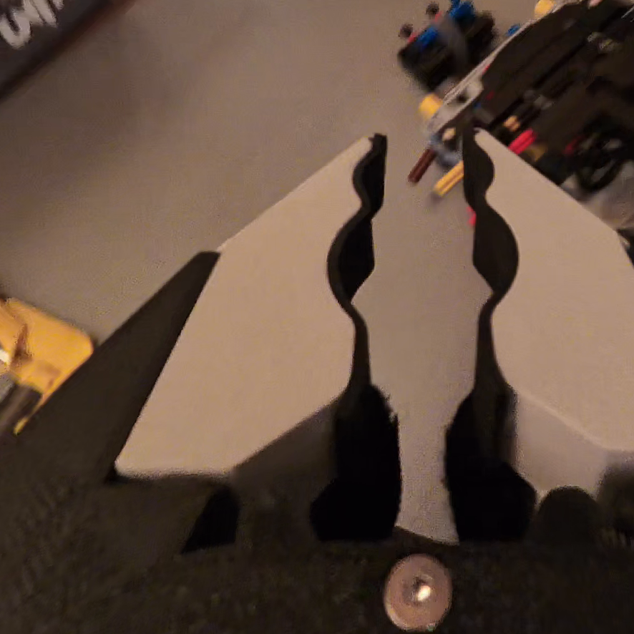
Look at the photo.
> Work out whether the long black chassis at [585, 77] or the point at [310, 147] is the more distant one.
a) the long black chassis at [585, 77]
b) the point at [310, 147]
b) the point at [310, 147]
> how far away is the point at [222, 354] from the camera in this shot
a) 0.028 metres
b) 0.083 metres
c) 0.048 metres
b) 0.083 metres
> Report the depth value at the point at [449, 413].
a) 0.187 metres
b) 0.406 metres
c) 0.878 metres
a) 0.187 metres
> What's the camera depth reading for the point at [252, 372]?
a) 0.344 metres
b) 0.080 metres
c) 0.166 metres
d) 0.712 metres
b) 0.080 metres
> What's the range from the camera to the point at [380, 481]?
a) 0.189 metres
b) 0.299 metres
a) 0.189 metres
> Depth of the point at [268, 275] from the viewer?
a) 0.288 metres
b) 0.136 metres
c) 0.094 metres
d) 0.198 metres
c) 0.094 metres
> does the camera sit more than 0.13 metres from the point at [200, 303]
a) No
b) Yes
a) No
